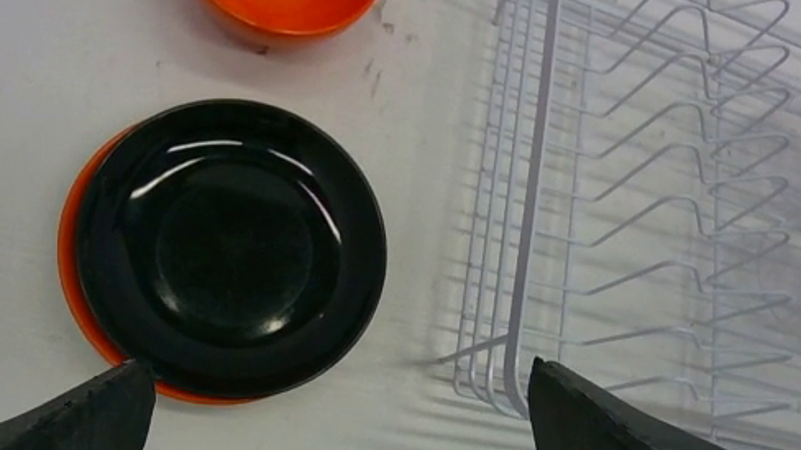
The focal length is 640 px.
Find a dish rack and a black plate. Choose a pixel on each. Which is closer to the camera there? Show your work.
Dish rack: pixel (639, 186), depth ≈ 43.3 cm
Black plate: pixel (230, 240), depth ≈ 32.4 cm
Comparison: 32.4 < 43.3
Closer to the camera: black plate
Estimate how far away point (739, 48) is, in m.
0.48
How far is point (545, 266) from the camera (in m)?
0.40
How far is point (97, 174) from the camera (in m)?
0.30
